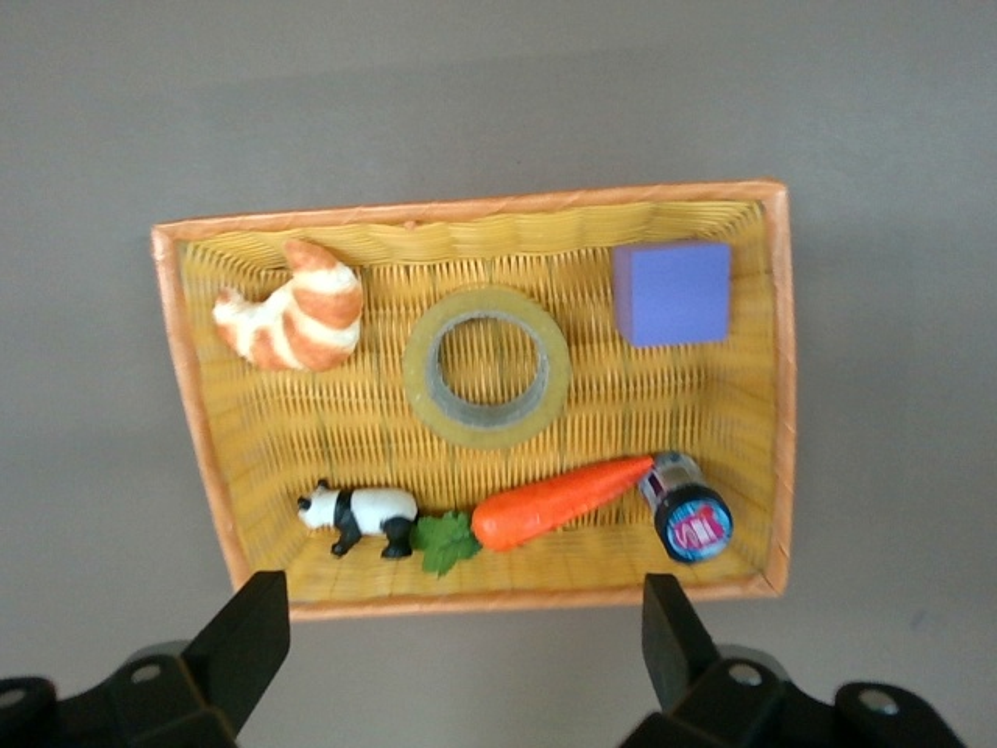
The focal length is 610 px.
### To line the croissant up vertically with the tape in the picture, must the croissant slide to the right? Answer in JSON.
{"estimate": "yes"}

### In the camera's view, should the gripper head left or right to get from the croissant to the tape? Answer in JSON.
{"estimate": "right"}

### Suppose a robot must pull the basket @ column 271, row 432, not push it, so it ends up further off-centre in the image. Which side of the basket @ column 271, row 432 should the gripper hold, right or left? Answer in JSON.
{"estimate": "left"}

